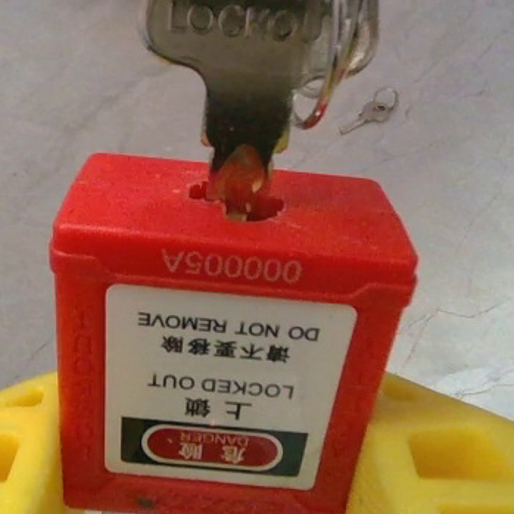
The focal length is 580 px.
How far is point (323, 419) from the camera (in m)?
0.065
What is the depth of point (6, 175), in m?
0.303
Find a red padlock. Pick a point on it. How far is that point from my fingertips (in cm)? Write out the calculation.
Where the fingertips would meet: pixel (207, 406), depth ~ 9.3 cm
Red padlock: pixel (226, 343), depth ~ 6.2 cm
Forward = object depth - fingertip depth = 6.2 - 9.3 = -3.1 cm
Right of the fingertips ~ 0.2 cm
Down from the fingertips ~ -1.8 cm
Straight-line distance = sqrt(forward**2 + right**2 + down**2) = sqrt((-3.1)**2 + 0.2**2 + (-1.8)**2) = 3.6 cm
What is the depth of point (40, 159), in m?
0.310
